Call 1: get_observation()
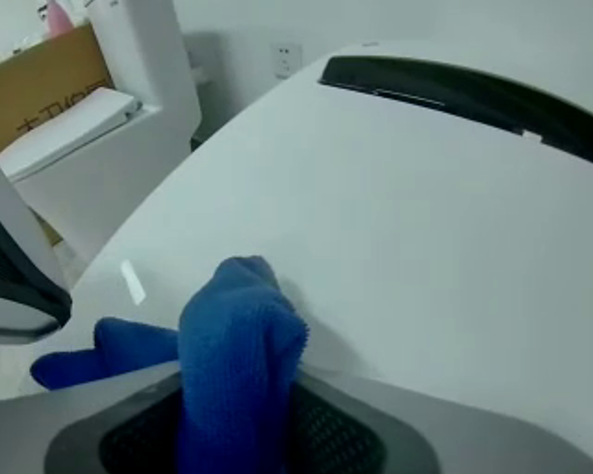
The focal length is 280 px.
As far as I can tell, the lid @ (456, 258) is 145 mm from the camera.
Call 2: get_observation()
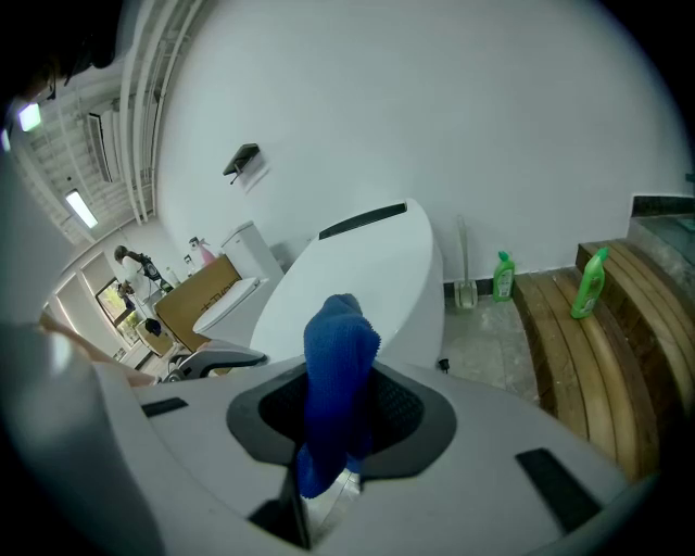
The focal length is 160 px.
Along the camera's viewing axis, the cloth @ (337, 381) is 78 mm out.
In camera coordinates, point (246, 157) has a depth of 739 mm.
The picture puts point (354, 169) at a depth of 607 mm.
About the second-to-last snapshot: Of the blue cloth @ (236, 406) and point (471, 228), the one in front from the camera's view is the blue cloth @ (236, 406).
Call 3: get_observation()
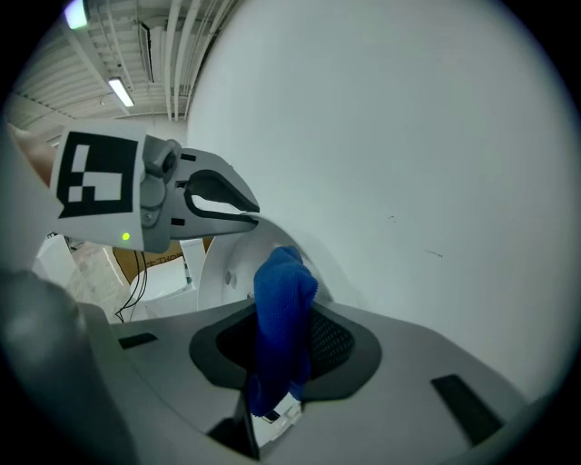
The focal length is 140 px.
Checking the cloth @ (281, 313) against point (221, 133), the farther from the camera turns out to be point (221, 133).
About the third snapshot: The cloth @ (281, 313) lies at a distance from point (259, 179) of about 379 mm.
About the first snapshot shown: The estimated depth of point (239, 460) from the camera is 69 mm.
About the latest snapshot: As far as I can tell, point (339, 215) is 222 mm from the camera.
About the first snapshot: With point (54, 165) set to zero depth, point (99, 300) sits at -324 mm.
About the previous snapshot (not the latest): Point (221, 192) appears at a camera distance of 1039 mm.
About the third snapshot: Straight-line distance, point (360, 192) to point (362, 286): 156 mm.
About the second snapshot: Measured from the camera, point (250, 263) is 893 mm away.
